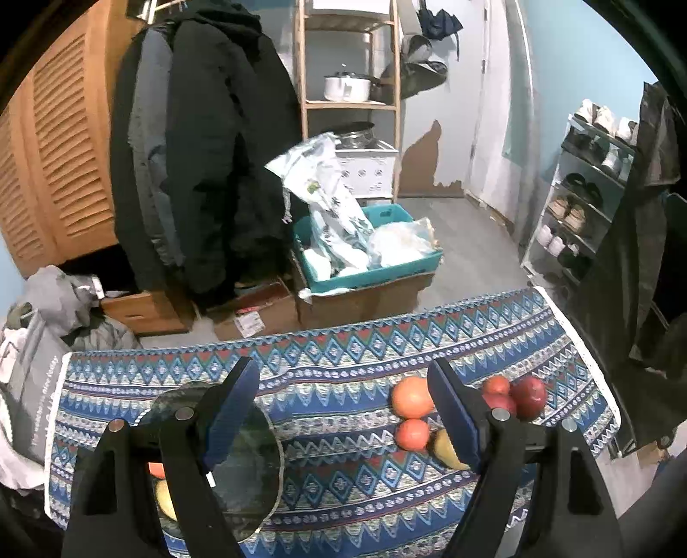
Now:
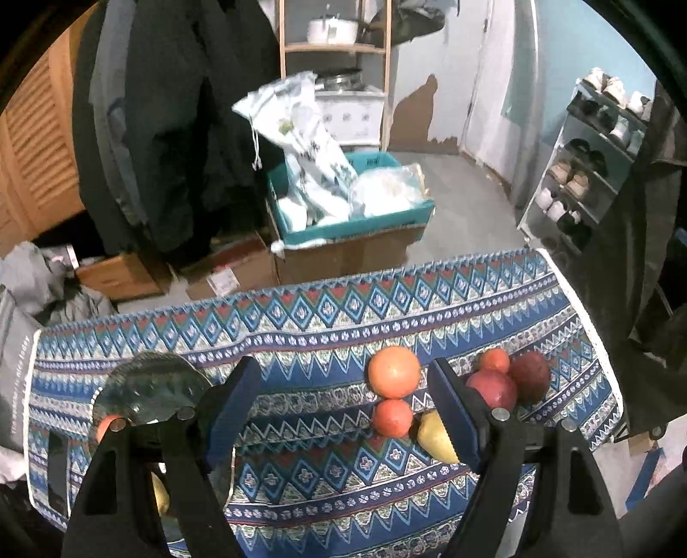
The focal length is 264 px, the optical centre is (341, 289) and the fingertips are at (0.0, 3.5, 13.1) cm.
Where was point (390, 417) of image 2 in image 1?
[410, 433]
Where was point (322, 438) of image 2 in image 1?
[355, 453]
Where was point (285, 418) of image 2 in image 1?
[323, 437]
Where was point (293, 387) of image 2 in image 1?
[329, 411]
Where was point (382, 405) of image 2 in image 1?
[403, 424]
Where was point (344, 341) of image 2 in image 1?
[370, 374]
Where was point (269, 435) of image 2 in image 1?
[310, 451]
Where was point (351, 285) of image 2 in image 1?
[374, 328]
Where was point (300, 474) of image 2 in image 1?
[336, 483]
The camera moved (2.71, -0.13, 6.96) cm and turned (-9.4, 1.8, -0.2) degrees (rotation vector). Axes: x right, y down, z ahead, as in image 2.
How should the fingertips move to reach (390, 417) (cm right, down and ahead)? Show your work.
Match in image 1: (410, 433)
Lens distortion: too large to triangulate
Depth ≈ 24.7 cm
Right of the camera ≈ 5.0 cm
Down from the camera ≈ 13.2 cm
From the fingertips = (right, down, depth) - fingertips = (5.0, 13.2, 24.7) - (0.0, 3.5, 13.1) = (5.0, 9.7, 11.6) cm
Would closing now pinch that exact spot? no
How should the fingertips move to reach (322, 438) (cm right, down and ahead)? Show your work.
Match in image 1: (355, 453)
Lens distortion: too large to triangulate
Depth ≈ 25.5 cm
Right of the camera ≈ -2.1 cm
Down from the camera ≈ 16.3 cm
From the fingertips = (right, down, depth) - fingertips = (-2.1, 16.3, 25.5) - (0.0, 3.5, 13.1) = (-2.1, 12.8, 12.4) cm
Would closing now pinch that exact spot? no
